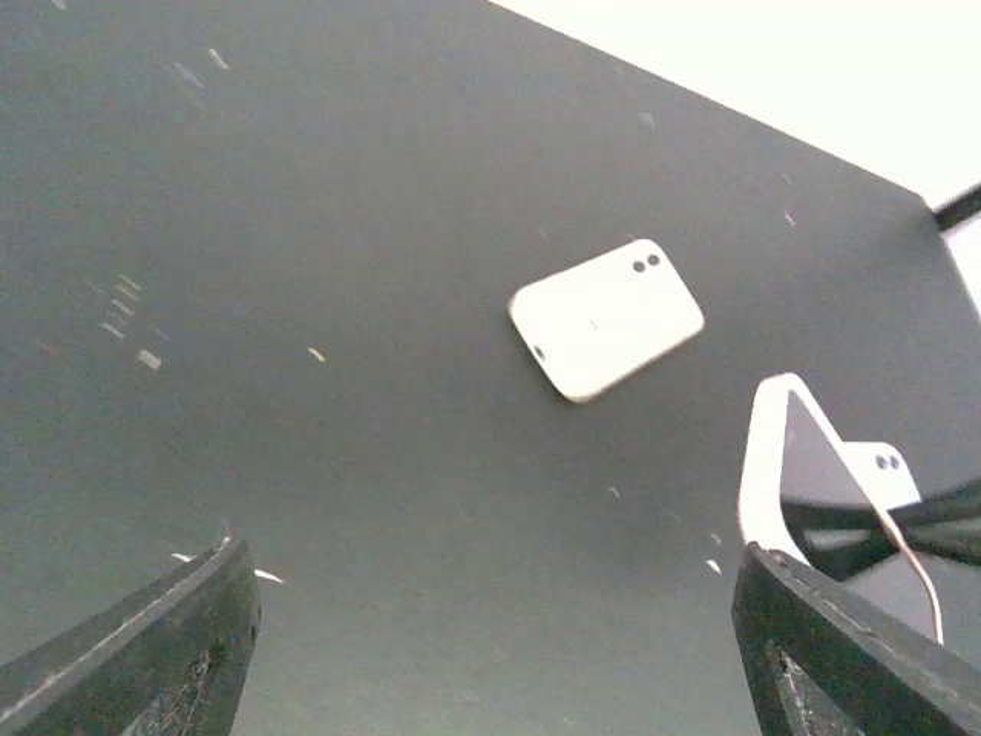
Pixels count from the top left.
Input: Does aligning the hand with the white shell at [606, 318] involve moving right? Yes or no?
Output: Yes.
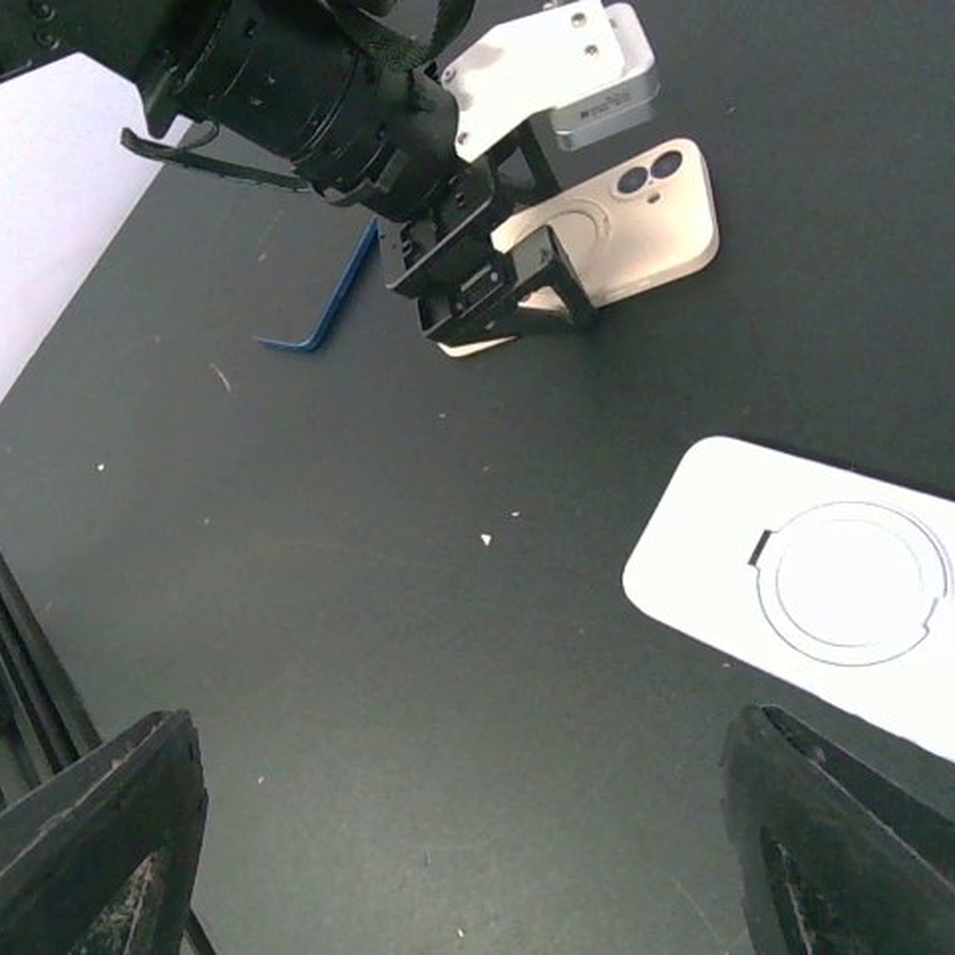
Input: Does aligning the hand with the thin blue strip at [341, 295] involve moving right? Yes or no?
Output: No.
